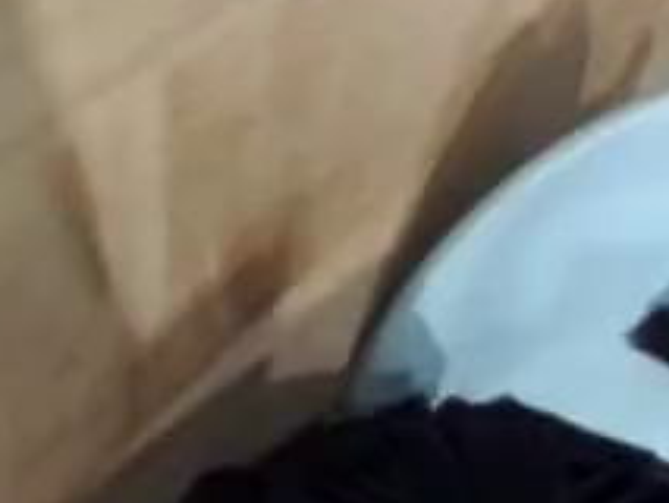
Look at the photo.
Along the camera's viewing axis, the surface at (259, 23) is 0.114 metres out.
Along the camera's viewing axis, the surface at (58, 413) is 0.109 metres out.
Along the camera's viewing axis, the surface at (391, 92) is 0.156 metres out.
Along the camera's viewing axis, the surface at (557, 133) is 0.260 metres out.
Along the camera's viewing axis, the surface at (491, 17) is 0.182 metres out.
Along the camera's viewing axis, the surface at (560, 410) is 0.218 metres out.
